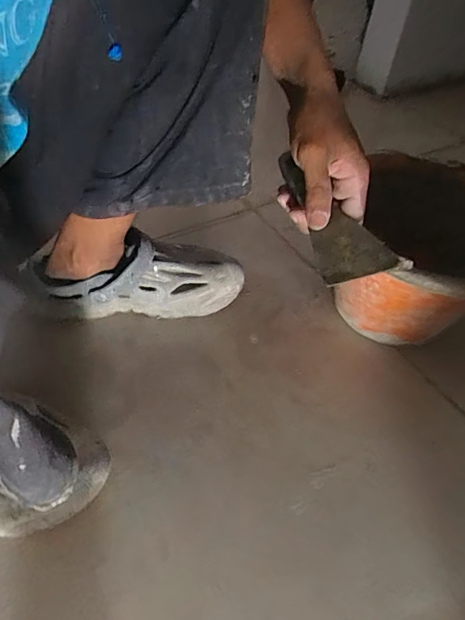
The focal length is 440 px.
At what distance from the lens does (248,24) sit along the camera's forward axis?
1.216 feet

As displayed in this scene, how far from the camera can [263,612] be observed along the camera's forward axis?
1.198ft

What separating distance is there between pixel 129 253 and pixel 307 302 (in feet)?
0.846

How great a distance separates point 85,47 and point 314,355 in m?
0.401

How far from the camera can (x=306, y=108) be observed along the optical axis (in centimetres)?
35.8

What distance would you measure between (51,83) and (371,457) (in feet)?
1.493

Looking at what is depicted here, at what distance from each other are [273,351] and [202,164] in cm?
23.8

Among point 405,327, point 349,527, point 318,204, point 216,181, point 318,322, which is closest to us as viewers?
point 318,204

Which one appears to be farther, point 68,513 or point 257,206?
point 257,206

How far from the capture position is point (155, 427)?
47.1 centimetres

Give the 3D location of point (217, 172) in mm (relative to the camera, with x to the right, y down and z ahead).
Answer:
(-16, -142, 456)

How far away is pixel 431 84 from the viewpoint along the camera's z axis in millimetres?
1089

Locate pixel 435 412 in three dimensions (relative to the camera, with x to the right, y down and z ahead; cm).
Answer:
(23.7, 12.0, 51.6)

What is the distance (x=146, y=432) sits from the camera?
1.528 feet

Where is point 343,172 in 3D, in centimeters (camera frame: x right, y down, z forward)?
(9.2, -11.4, 36.6)

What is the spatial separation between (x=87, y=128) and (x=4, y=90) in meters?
0.136

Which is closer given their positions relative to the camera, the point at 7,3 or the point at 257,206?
the point at 7,3

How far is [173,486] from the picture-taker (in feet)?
1.385

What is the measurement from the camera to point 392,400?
0.523 metres

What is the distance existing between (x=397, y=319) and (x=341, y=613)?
30.3cm

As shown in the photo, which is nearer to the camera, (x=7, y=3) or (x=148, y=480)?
(x=7, y=3)

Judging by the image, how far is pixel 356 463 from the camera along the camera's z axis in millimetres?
461

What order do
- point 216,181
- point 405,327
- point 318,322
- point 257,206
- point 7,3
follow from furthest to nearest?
point 257,206 > point 318,322 > point 405,327 > point 216,181 > point 7,3
